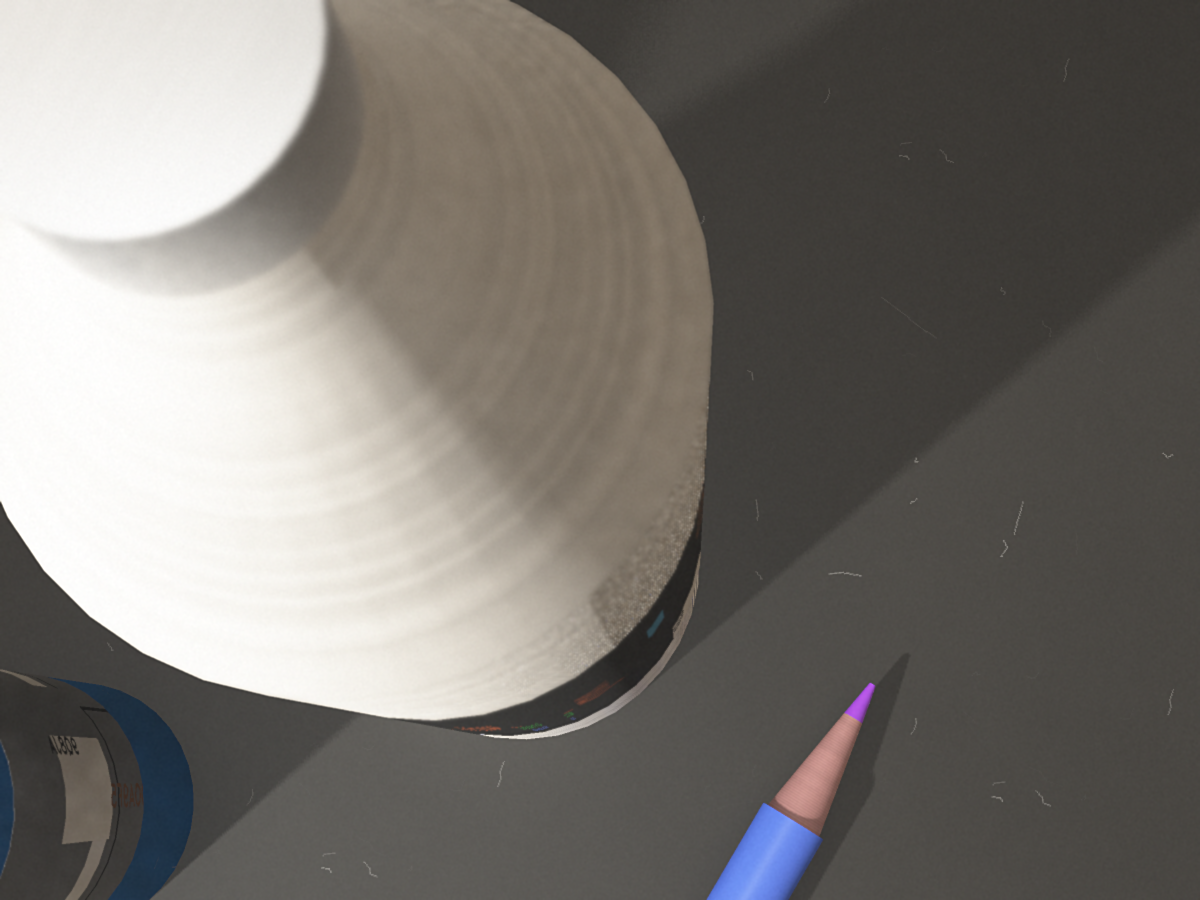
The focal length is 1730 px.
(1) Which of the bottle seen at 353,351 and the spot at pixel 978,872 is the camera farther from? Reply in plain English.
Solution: Between the bottle seen at 353,351 and the spot at pixel 978,872, the more distant from the lens is the spot at pixel 978,872.
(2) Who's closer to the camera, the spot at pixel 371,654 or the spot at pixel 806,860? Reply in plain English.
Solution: In the depth comparison of the spot at pixel 371,654 and the spot at pixel 806,860, the closer one is the spot at pixel 371,654.
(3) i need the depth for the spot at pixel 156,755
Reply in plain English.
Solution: The spot at pixel 156,755 lies at roughly 15.8 inches from the camera.
